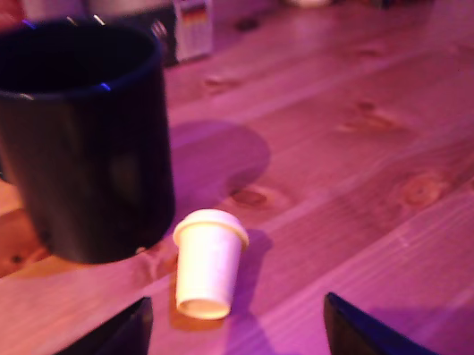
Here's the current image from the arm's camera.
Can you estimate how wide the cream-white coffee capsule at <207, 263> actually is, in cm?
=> roughly 2.8 cm
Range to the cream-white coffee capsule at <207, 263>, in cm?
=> roughly 17.7 cm
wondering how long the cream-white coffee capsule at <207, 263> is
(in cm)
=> roughly 5.5 cm
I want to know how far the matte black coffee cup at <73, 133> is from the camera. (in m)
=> roughly 0.157 m
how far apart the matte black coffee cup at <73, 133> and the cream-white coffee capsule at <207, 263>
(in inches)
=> roughly 3.0 in
